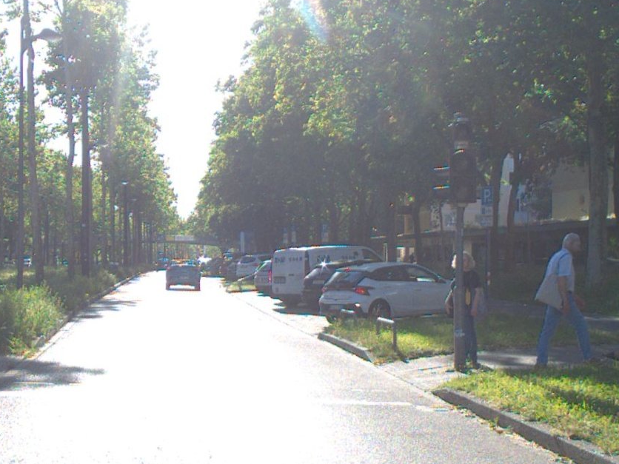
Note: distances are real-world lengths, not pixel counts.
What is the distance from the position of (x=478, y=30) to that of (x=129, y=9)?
3434 centimetres

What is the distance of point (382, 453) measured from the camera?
9849 mm

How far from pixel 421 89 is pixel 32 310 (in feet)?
73.6

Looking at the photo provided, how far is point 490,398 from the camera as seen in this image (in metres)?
12.9

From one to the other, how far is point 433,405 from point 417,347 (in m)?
6.24

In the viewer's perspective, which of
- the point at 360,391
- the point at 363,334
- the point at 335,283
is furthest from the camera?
the point at 335,283

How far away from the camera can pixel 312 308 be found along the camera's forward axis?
35.4m

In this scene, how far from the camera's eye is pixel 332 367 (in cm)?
1790

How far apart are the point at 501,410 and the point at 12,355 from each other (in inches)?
339

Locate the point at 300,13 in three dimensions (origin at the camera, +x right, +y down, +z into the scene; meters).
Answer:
(-0.40, -8.70, 50.36)

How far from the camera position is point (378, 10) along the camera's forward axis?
116 ft

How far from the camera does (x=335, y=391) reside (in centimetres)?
1455

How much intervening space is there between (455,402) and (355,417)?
2033mm

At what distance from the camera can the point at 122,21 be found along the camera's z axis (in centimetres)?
6780

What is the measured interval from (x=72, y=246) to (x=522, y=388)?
34196mm

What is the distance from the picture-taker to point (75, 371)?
16.0 meters

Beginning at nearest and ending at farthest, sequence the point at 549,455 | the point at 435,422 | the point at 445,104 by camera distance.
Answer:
the point at 549,455
the point at 435,422
the point at 445,104

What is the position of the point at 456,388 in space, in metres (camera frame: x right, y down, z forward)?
(1.70, 1.74, 14.08)

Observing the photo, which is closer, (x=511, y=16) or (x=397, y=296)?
(x=397, y=296)

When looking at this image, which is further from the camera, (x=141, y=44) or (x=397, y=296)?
(x=141, y=44)

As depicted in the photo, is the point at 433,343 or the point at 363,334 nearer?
the point at 433,343

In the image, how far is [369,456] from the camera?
31.3ft

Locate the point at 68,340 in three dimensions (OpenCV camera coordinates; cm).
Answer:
(-443, 190, 2171)
